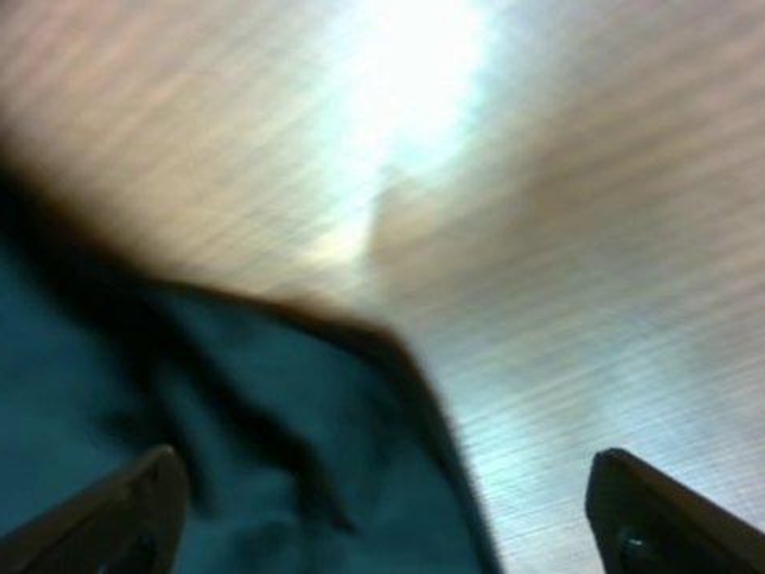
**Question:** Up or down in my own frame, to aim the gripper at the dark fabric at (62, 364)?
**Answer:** It's down.

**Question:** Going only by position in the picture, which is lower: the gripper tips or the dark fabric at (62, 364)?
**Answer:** In the picture, the gripper tips appear lower than the dark fabric at (62, 364).

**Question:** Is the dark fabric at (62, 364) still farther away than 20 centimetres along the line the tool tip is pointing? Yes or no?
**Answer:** No

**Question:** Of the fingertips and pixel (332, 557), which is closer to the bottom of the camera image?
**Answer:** Pixel (332, 557) is nearer the bottom of the camera image than the fingertips.

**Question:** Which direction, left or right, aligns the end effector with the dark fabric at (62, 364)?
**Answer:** I'm going with left.

